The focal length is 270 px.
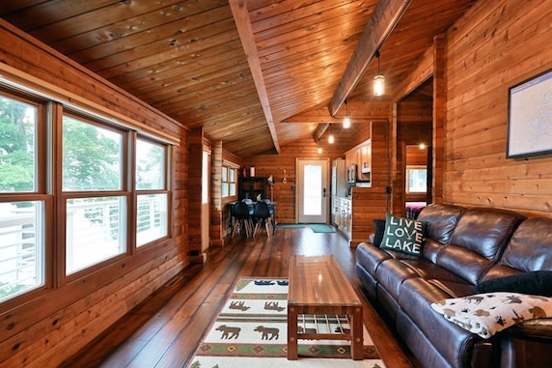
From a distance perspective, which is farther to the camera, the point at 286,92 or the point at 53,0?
the point at 286,92

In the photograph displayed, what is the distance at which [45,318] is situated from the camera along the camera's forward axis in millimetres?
1771

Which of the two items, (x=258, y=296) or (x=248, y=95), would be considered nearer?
(x=258, y=296)

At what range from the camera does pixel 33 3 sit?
146 centimetres

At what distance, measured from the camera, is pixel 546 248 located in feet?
5.20

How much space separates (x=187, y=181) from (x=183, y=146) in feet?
1.71

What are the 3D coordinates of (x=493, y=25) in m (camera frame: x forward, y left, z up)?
(2.56, -2.11, 1.53)

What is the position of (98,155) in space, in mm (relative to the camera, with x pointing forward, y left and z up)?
(2396, 1495, 237)

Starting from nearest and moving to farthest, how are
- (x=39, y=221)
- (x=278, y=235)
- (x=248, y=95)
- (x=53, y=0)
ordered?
(x=53, y=0) → (x=39, y=221) → (x=248, y=95) → (x=278, y=235)

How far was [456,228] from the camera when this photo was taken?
2.54 m

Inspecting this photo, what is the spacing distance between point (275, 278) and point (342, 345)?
158 centimetres

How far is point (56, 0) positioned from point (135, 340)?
7.38 ft

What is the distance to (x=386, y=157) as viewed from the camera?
17.5 ft

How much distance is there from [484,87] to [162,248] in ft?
13.1

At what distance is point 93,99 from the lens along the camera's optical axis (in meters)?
2.15

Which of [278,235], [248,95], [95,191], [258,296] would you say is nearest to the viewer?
[95,191]

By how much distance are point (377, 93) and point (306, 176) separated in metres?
5.87

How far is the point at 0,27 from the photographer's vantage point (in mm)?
1461

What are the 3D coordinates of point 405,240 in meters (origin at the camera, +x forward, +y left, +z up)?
(2.85, -1.40, -0.61)

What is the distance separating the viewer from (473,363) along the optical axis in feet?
4.02

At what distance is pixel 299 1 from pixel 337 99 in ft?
9.17

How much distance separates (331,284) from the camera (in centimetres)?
212

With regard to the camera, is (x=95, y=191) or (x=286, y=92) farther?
(x=286, y=92)
